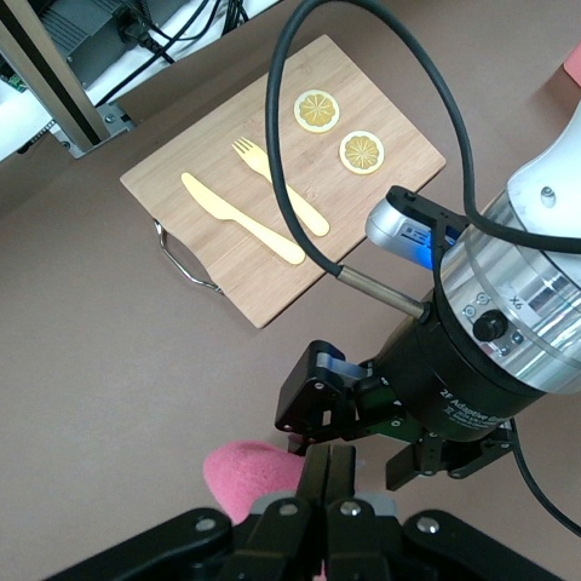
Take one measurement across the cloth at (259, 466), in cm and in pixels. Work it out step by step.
Actual span ≈ 5.7 cm
Endpoints: (213, 494), (286, 451)
Span in pixels = √((286 - 213)² + (494 - 451)²) = 85 px
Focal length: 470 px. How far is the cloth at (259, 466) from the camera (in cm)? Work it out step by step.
Distance from the camera = focal length · actual span / span in pixels = 470 · 5.7 / 85 = 31.5 cm
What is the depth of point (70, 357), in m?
0.510
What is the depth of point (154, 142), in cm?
57.0
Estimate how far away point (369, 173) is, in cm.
61.4
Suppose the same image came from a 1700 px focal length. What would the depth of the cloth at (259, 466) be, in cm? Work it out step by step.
Distance from the camera = focal length · actual span / span in pixels = 1700 · 5.7 / 85 = 114.0 cm
